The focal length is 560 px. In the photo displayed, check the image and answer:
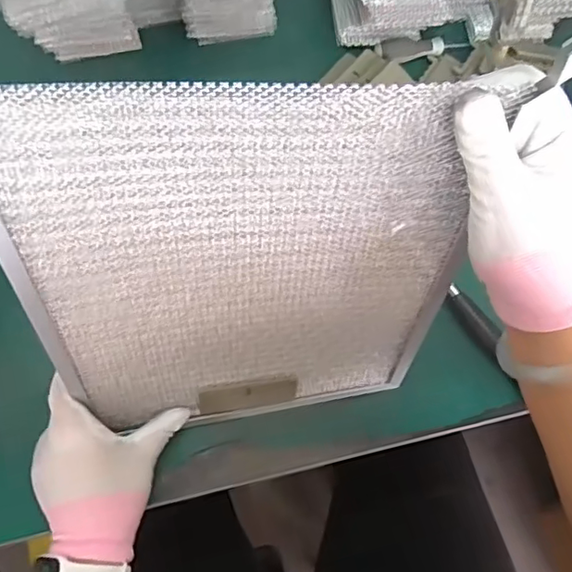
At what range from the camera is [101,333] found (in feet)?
1.274

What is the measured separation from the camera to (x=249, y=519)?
1254mm

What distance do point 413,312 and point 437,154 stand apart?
0.518 ft

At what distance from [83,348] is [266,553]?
81.2 centimetres

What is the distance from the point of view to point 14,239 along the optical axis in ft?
1.013

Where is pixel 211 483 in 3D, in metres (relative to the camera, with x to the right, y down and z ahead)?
(-0.065, 0.171, 0.488)

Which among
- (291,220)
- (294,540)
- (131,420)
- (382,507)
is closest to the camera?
(291,220)

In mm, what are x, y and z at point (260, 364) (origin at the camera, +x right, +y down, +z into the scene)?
(-21, 64, 461)

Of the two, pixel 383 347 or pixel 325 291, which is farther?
pixel 383 347

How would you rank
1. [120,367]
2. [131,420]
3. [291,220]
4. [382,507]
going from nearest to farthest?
[291,220] → [120,367] → [131,420] → [382,507]

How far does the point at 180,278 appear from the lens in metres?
0.361

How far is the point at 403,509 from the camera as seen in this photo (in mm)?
643

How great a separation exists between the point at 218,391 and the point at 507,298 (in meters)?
0.257

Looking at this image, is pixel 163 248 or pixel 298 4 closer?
pixel 163 248

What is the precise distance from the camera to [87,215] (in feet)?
1.015

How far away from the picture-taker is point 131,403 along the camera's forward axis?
47.0cm

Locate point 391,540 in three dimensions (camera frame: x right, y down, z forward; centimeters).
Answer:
(12.0, 28.9, 65.0)

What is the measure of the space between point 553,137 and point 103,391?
14.25 inches

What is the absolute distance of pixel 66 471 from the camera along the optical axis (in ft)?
1.402

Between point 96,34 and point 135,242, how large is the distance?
0.436 m

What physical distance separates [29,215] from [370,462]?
504 millimetres

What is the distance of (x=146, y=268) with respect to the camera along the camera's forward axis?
0.348 meters

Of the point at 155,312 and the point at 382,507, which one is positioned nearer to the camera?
the point at 155,312
